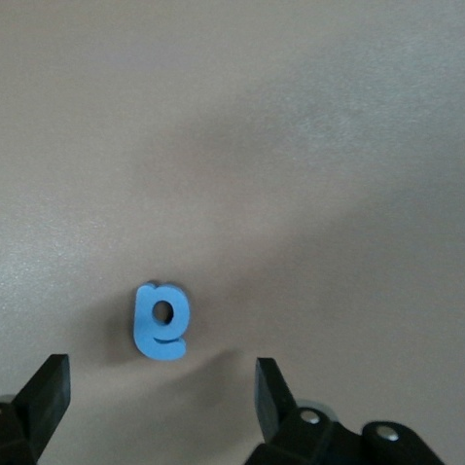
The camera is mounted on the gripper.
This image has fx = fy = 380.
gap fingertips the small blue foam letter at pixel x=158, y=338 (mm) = 18
